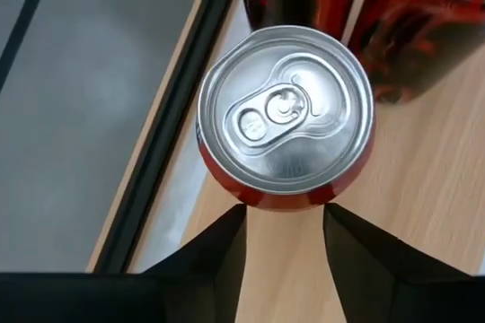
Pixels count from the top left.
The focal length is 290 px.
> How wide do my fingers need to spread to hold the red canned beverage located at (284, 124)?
5.1 centimetres
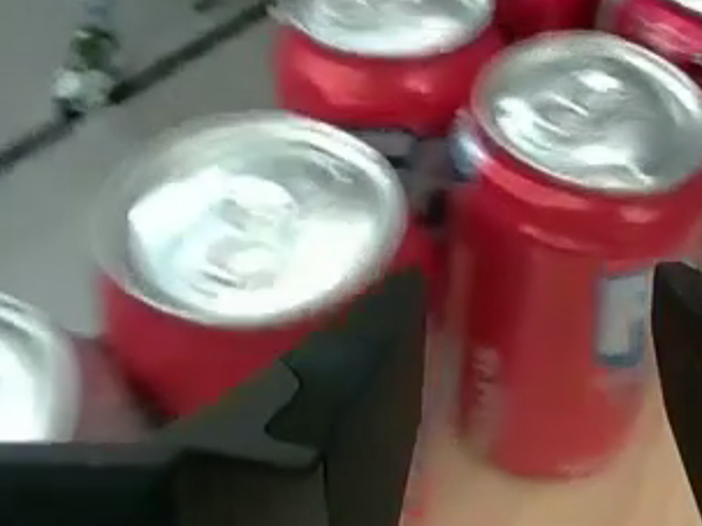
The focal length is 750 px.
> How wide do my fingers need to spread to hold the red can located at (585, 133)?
5.2 centimetres
